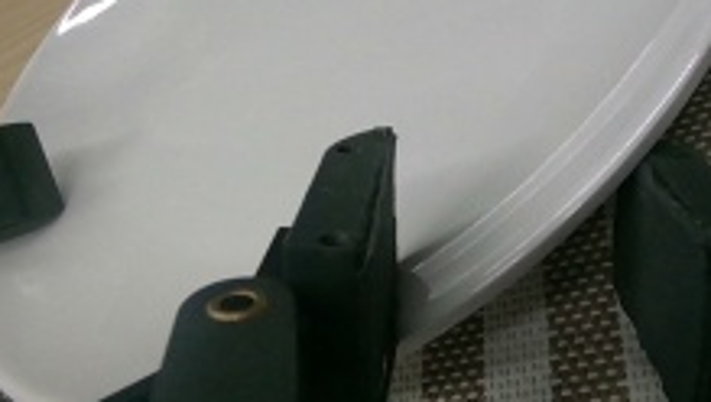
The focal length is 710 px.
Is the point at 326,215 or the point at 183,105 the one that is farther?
the point at 183,105

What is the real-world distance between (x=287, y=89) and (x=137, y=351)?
76 millimetres

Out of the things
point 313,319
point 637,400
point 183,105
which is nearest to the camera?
point 313,319

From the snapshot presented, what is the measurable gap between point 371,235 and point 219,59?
0.464ft

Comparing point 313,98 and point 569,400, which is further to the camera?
point 313,98

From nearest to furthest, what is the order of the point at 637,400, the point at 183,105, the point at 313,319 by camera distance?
the point at 313,319 → the point at 637,400 → the point at 183,105

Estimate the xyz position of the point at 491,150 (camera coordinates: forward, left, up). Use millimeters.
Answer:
(114, -23, 8)

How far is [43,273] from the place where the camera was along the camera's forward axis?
168mm

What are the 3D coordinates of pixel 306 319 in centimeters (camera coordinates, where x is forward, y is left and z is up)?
(7.3, 0.5, -1.2)

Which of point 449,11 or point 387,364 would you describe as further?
point 449,11

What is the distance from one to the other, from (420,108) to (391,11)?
3.9cm

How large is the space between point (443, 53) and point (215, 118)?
0.069m

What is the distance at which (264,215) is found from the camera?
0.515ft

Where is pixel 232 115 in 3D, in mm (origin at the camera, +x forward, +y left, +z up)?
(187, 31, 23)

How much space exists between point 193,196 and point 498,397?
0.094 meters

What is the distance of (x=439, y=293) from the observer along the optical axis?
8.5 centimetres

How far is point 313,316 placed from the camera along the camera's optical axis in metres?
0.073

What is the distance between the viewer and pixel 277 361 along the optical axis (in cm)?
6.2

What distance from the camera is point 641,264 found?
0.080 metres

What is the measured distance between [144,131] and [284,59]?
0.150 ft

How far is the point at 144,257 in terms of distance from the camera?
0.165m

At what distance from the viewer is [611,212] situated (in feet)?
0.335

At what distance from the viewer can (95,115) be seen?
8.29 inches
